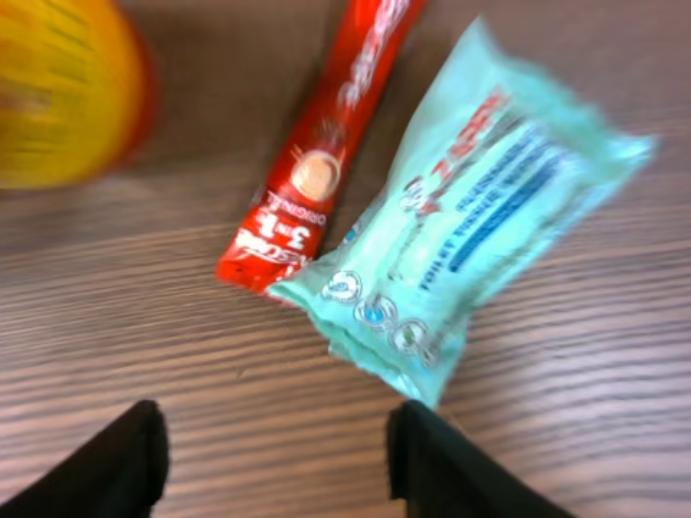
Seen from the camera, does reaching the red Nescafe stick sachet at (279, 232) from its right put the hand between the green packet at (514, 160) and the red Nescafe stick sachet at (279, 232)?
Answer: yes
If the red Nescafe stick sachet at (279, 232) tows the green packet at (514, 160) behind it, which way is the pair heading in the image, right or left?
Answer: left
